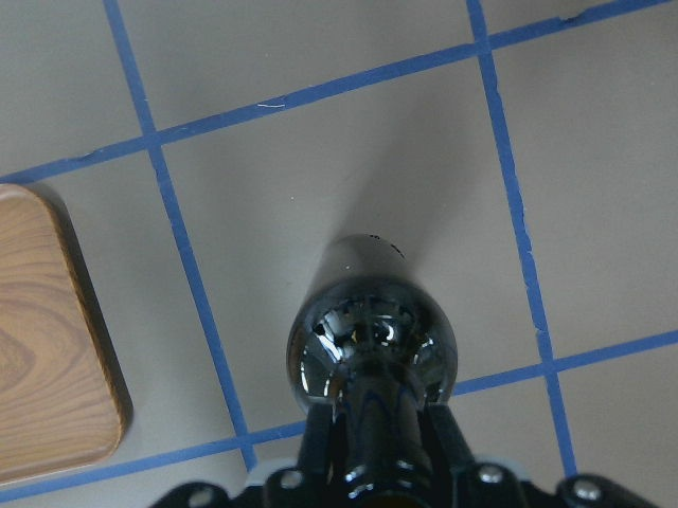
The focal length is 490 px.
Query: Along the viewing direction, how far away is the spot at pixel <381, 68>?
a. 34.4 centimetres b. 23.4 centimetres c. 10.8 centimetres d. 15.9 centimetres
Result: a. 34.4 centimetres
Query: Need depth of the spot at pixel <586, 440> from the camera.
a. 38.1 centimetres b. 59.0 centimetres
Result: a. 38.1 centimetres
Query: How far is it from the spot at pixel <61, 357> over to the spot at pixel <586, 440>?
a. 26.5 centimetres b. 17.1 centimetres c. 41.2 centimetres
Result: c. 41.2 centimetres
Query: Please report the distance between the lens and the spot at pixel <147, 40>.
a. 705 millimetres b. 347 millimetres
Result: b. 347 millimetres
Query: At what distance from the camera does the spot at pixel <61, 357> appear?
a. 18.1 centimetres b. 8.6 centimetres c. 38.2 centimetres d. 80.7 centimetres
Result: c. 38.2 centimetres
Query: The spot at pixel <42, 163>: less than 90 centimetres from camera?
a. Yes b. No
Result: a. Yes
